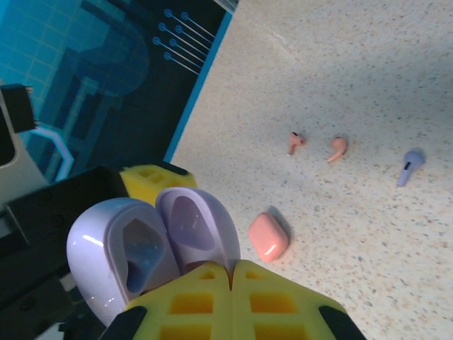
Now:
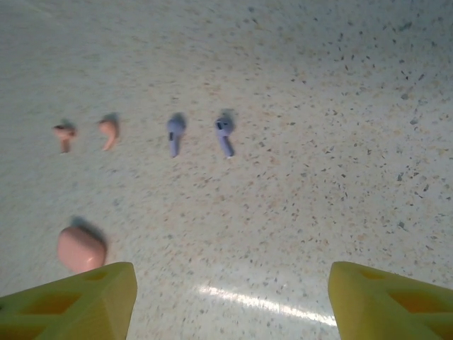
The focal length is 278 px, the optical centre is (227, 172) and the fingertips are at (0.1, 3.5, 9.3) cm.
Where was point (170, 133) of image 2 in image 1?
[407, 162]
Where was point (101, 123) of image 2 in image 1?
[335, 139]
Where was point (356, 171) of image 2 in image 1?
out of view
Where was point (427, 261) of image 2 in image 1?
out of view
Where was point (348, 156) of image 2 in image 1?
out of view
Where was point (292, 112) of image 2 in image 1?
out of view
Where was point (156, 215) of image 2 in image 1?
[353, 234]
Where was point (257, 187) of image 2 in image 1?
out of view
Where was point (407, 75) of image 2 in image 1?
out of view
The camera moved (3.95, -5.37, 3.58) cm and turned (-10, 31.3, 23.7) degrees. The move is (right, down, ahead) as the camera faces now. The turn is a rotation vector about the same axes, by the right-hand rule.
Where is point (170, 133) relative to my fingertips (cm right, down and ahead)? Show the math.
Same point in image 1: (407, 162)
Lens distortion: small
With the camera's turn undone = (407, 162) rotated by (10, -31.3, -23.7) degrees = (216, 84)
Shift in y = 84 - 133 = -49 px
Pixels from centre = 84 - 172 = -88 px
Depth = (focal length · move down - pixels from centre · move ahead) / shift = (278 · (-5.37) - (-88) · 3.58) / (-49) = (-1492.86 - (-315.04)) / (-49) = -1177.82 / (-49) = 24.0 cm
Right of the camera = (x - centre x) · depth / focal length = (170 - 227) · 24.0 / 278 = -4.9 cm
Down from the camera = (y - centre y) · depth / focal length = (133 - 172) · 24.0 / 278 = -3.4 cm
Offset = (right, down, depth) - fingertips = (-4.9, -3.4, 24.0) - (0.1, 3.5, 9.3) = (-5.0, -6.9, 14.7) cm
Between the fingers? no
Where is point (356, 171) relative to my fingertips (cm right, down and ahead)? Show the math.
Same point in image 1: out of view, so can't triangulate
Depth by eye ≈ 19.3 cm
Right of the camera = (x - centre x) · depth / focal length = (356 - 227) · 19.3 / 278 = 9.0 cm
Down from the camera = (y - centre y) · depth / focal length = (171 - 172) · 19.3 / 278 = -0.1 cm
Offset = (right, down, depth) - fingertips = (9.0, -0.1, 19.3) - (0.1, 3.5, 9.3) = (8.9, -3.6, 10.0) cm
Between the fingers? no
